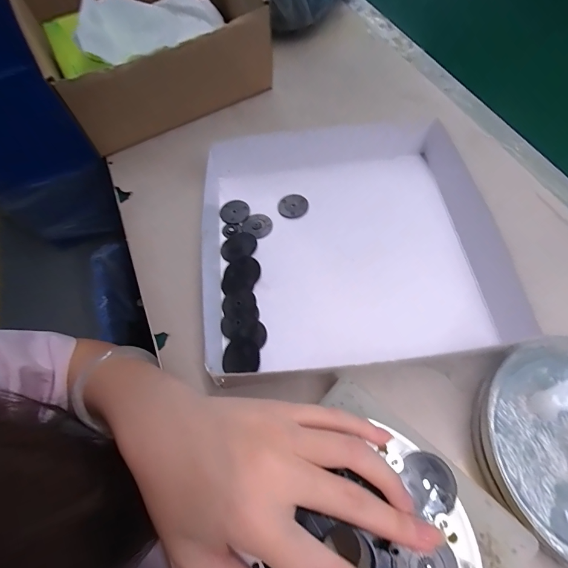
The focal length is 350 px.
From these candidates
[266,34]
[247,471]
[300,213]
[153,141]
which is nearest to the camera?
[247,471]

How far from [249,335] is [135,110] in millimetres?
306

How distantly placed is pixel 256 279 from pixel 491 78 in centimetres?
84.7

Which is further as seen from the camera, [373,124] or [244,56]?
[244,56]

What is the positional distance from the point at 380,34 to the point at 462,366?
41.4 cm

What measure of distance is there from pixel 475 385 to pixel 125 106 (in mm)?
421

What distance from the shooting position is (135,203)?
0.337 m

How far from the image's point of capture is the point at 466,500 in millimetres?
184

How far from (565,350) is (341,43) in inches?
15.73

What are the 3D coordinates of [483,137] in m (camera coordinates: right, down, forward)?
(0.187, -0.138, 0.326)

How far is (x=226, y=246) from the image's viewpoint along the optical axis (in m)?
0.296

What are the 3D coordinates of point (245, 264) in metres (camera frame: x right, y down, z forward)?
(-0.032, -0.016, 0.285)

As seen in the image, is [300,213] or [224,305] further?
[300,213]

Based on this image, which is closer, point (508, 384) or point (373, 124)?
point (508, 384)

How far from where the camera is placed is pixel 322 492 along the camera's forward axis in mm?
146

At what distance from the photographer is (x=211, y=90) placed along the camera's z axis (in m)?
0.413

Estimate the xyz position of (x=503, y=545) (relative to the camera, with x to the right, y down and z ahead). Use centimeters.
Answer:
(11.0, 13.1, 17.4)

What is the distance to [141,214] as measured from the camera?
33.9cm

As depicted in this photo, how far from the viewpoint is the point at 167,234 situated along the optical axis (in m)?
0.333

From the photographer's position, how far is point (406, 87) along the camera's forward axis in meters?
0.369

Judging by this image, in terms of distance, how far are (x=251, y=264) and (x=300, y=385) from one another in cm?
11.4

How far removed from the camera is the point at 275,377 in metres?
0.210

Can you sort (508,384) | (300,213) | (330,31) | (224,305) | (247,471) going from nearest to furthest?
1. (247,471)
2. (508,384)
3. (224,305)
4. (300,213)
5. (330,31)
